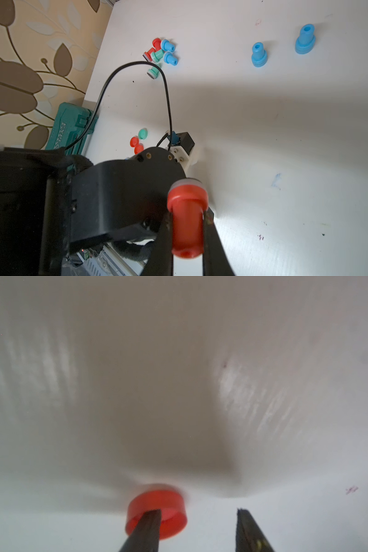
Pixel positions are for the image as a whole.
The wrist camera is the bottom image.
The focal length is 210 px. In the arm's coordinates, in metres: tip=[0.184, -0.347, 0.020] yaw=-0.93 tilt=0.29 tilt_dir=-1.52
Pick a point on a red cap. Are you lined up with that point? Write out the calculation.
Red cap: at (159, 499)
Spot straight below the gripper: (193, 506)
Gap right in the picture ≈ -0.015 m
Gap up in the picture ≈ 0.017 m
Picture right, in the arm's axes = (cos(yaw), sin(yaw)) = (cos(-0.93), sin(-0.93)) = (0.598, -0.802)
Picture up, in the arm's axes = (-sin(yaw), cos(yaw)) = (0.802, 0.598)
Move = gap right * picture right + gap up * picture up = -0.015 * (0.598, -0.802) + 0.017 * (0.802, 0.598) = (0.005, 0.022) m
Target = tip + move = (0.184, -0.347) + (0.005, 0.022) = (0.189, -0.325) m
Distance to move = sqrt(0.005^2 + 0.022^2) = 0.023 m
Lined up (within 0.02 m)? 0.023 >= 0.02, so no
